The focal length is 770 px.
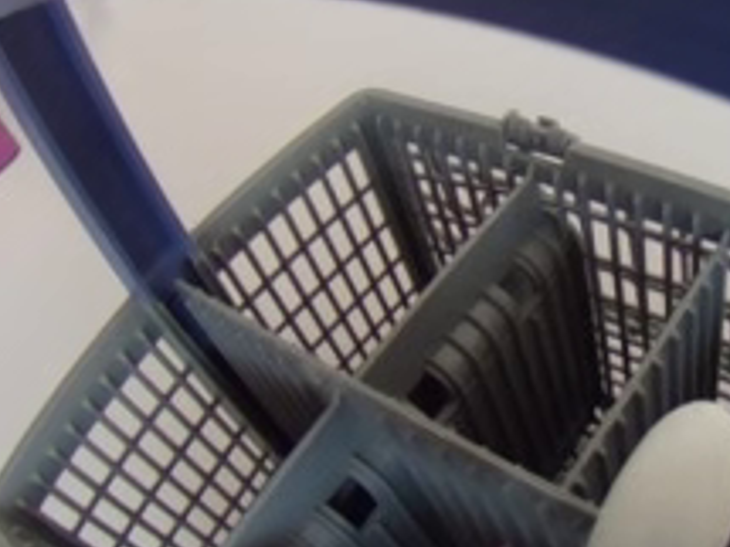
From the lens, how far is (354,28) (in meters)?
0.492

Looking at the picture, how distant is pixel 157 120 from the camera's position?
49.6cm

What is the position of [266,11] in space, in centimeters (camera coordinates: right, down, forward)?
(-8.2, -19.3, 55.5)

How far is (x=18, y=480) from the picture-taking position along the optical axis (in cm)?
17.1

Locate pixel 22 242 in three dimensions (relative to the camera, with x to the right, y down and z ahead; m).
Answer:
(-0.223, -0.024, 0.461)

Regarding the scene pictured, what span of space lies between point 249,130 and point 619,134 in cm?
21.3

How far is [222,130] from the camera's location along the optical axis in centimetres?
45.7

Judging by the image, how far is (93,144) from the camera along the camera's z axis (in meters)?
0.151

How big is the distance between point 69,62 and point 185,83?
39.7 cm

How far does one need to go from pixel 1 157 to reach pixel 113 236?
45.7 cm

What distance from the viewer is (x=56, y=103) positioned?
0.139 meters

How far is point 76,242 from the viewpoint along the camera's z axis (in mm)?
435

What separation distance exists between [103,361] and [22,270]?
29.7 cm

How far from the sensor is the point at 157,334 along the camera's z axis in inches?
7.67

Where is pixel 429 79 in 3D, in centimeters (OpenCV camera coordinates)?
(3.2, -10.8, 42.2)

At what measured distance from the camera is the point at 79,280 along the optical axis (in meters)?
0.410
